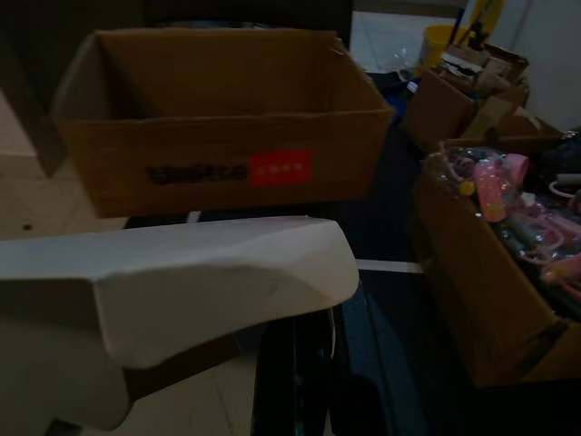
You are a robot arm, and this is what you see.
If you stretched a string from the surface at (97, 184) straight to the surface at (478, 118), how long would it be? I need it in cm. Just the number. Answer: 109.7
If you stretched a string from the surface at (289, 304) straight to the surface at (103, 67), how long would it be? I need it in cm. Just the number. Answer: 74.5
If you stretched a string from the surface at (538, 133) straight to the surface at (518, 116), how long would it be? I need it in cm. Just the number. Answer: 7.9
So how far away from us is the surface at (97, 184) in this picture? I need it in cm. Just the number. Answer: 53.0
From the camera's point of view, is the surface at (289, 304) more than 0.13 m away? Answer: no
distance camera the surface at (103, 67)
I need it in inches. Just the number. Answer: 26.2
